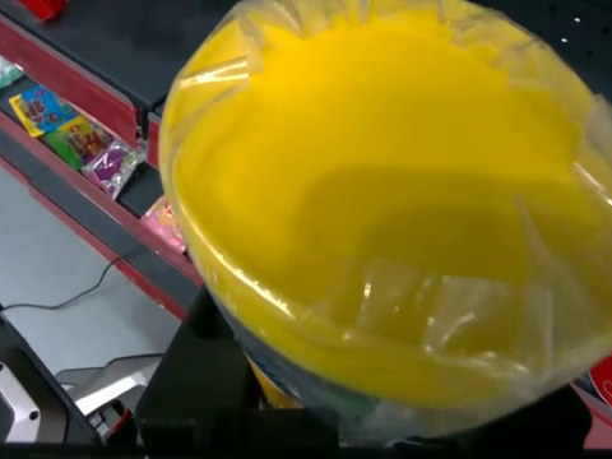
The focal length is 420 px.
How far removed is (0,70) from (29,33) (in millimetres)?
675

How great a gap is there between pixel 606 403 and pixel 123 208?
2.549ft

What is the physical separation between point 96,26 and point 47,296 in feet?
3.47

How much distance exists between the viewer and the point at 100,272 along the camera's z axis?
1.25 meters

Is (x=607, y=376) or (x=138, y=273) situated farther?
(x=138, y=273)

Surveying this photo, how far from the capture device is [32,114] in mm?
862

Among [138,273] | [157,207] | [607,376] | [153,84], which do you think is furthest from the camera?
[138,273]

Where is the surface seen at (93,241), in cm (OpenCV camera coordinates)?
(-61.5, 3.6, 122.5)

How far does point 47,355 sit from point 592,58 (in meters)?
1.35

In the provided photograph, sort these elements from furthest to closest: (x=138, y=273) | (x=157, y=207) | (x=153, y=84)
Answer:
(x=138, y=273) → (x=157, y=207) → (x=153, y=84)

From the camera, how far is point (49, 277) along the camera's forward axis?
125.5cm

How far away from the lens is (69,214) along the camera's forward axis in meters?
1.24

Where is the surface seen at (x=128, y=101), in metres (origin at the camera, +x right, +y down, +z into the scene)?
(-0.156, -0.113, 0.371)

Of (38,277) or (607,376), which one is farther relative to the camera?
(38,277)

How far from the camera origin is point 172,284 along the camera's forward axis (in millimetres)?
1135

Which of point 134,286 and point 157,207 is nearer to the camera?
point 157,207

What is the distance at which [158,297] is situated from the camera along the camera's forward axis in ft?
3.77

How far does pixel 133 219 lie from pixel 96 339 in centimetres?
55.8

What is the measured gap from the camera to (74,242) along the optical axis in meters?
1.29

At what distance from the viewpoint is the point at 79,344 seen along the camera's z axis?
1.17 metres

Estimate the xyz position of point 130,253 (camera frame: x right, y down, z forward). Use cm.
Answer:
(-48.7, 6.7, 117.5)

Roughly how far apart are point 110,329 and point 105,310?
0.06 metres

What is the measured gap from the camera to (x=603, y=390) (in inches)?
9.91
